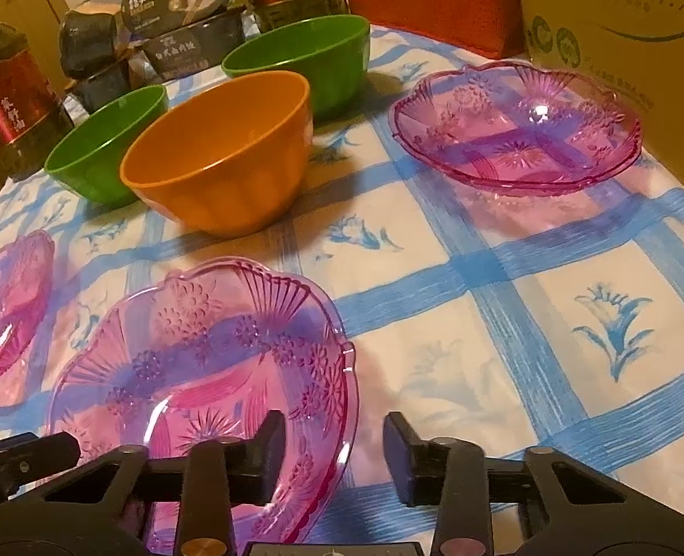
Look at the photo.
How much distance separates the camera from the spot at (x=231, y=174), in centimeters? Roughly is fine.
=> 26
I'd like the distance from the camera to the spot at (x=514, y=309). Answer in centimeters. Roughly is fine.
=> 22
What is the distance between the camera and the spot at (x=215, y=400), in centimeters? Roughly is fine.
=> 23
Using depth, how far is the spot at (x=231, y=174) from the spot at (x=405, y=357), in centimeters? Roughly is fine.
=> 15
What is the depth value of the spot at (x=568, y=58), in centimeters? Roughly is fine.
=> 35
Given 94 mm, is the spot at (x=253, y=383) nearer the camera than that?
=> no
